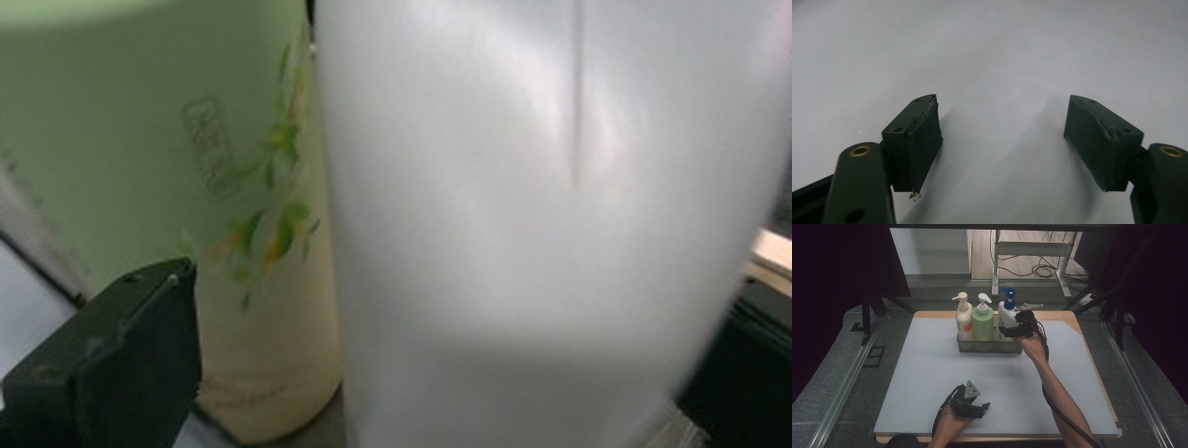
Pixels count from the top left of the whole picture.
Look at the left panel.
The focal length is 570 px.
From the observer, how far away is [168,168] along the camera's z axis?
0.372ft

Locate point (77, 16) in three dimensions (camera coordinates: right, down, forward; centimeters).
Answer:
(-5.0, -3.2, 8.8)

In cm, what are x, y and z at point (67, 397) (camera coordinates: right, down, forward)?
(-3.7, 1.9, 6.1)

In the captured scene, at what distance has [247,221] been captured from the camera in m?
0.13

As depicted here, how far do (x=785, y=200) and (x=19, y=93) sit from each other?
1379 millimetres

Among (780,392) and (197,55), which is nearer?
(780,392)

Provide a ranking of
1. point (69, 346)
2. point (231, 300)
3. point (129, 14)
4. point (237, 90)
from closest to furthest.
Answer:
point (69, 346) < point (129, 14) < point (237, 90) < point (231, 300)

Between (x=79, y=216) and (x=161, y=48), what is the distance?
4.6cm

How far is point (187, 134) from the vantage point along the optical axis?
11.0cm

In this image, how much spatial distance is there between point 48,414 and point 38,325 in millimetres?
243

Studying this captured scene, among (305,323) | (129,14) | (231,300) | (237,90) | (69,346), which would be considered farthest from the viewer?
(305,323)

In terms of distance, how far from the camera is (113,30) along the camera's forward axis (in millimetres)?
91

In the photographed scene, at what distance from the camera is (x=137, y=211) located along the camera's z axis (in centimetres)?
11.9

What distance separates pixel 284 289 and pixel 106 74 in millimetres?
79

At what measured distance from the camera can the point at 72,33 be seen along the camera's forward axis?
8.9 centimetres

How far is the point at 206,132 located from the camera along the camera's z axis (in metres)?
0.11

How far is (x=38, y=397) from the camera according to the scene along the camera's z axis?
6.1 cm

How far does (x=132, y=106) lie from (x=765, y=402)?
10.8 cm

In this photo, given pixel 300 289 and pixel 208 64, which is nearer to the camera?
pixel 208 64

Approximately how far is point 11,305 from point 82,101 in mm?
228

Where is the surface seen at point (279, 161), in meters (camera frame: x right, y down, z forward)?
(-0.027, -0.014, 0.131)

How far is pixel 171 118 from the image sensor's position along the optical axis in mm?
106

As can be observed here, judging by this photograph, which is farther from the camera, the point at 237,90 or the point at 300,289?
the point at 300,289
